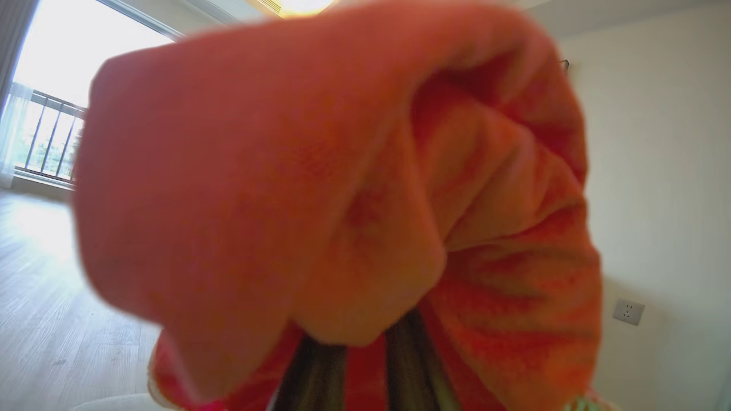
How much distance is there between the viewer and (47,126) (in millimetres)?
2490

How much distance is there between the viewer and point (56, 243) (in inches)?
64.95

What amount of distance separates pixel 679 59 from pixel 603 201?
27.33 inches

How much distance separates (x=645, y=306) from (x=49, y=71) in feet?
14.761

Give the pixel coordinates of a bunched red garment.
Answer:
(342, 188)

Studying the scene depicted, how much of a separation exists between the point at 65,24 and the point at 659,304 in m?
4.610

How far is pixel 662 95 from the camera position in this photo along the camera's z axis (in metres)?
1.159

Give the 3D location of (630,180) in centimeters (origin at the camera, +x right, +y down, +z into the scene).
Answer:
(112.0, -10.6, 116.2)

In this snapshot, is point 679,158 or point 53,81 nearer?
point 679,158

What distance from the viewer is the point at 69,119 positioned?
2.598 meters

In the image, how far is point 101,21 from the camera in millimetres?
2626

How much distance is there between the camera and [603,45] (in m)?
1.408

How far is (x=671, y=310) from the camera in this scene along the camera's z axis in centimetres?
95.3

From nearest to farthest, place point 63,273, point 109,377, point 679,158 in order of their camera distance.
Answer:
1. point 109,377
2. point 679,158
3. point 63,273

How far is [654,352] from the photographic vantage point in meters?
0.953

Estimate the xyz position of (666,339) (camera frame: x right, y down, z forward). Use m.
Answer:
(1.057, 0.470, 0.940)

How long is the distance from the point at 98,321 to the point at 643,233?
7.255 ft

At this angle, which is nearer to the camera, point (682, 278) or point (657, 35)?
point (682, 278)
